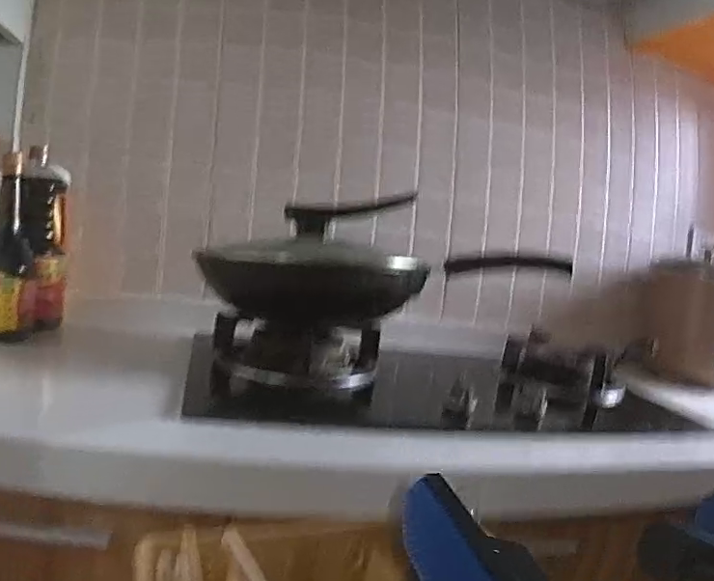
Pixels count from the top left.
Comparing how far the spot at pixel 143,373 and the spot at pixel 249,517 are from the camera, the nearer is the spot at pixel 249,517.
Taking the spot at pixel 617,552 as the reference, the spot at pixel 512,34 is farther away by 51.4cm.
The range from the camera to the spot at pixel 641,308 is 122.7cm.
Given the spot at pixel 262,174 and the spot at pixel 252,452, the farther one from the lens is the spot at pixel 262,174.
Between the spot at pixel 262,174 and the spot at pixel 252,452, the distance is 63.9cm.
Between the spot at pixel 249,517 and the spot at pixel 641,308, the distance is 106.4cm.
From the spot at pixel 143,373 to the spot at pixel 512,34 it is 96.1cm.
